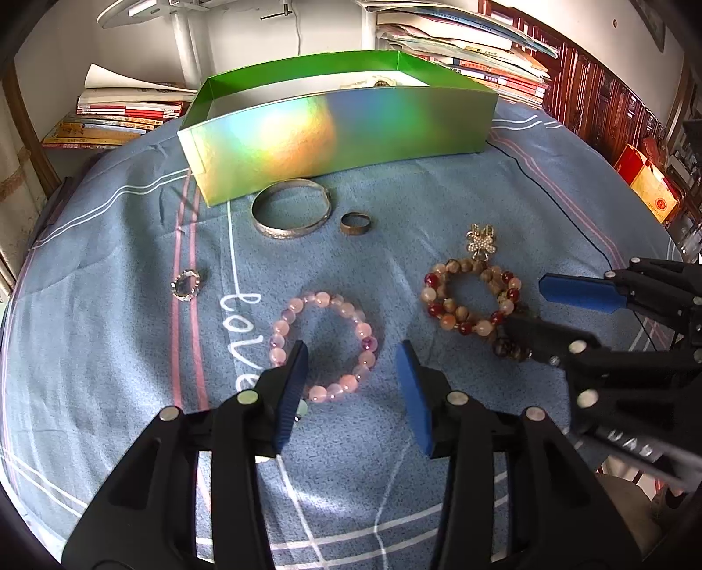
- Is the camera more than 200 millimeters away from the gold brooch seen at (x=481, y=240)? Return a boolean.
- false
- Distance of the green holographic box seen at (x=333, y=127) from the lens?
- 176 millimeters
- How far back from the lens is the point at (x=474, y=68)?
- 302 millimeters
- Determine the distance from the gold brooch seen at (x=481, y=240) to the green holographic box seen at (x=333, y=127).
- 131 millimeters
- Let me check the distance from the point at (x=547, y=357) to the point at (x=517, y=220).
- 134 millimeters
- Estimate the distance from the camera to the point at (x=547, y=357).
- 92 millimeters
